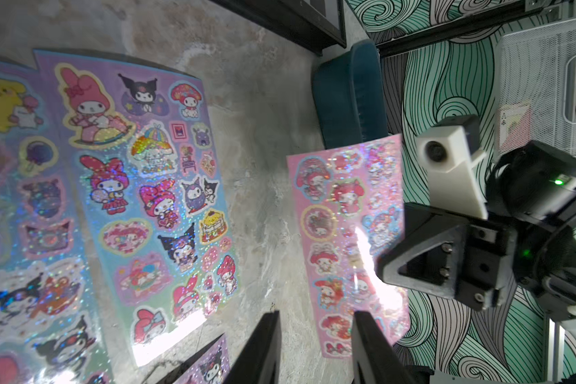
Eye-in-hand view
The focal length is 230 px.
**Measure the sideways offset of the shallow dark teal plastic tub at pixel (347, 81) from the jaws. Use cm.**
3.9cm to the right

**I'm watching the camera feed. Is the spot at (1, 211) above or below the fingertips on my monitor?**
above

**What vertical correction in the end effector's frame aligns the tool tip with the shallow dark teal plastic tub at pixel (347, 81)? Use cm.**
7.3cm up

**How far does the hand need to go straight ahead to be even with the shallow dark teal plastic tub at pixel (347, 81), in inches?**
about 10.0in

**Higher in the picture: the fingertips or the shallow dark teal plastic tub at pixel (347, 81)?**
the shallow dark teal plastic tub at pixel (347, 81)

